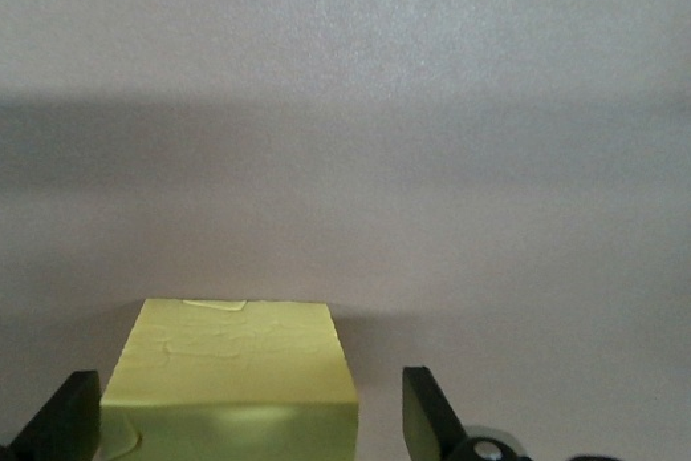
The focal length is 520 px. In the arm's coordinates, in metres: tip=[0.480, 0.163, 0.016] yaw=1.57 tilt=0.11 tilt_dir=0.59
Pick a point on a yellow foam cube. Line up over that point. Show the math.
Yellow foam cube: at (228, 403)
Where the gripper would land: (253, 376)
Offset right in the image ≈ -0.006 m
Offset up in the image ≈ 0.016 m (measured parallel to the ground, though from here the point appears below the landing spot)
Image right, in the arm's axes = (cos(yaw), sin(yaw)) = (cos(1.57), sin(1.57)) = (0.001, 1.000)
Image up, in the arm's axes = (-sin(yaw), cos(yaw)) = (-1.000, 0.001)
Move = offset right × image right + offset up × image up = -0.006 × (0.001, 1.000) + 0.016 × (-1.000, 0.001) = (-0.016, -0.006) m
Goal = tip + move = (0.480, 0.163) + (-0.016, -0.006) = (0.464, 0.157) m
Distance to move = √((-0.016)² + (-0.006)²) = 0.017 m
Lined up to begin with (within 0.02 m)? 0.017 < 0.02, so yes
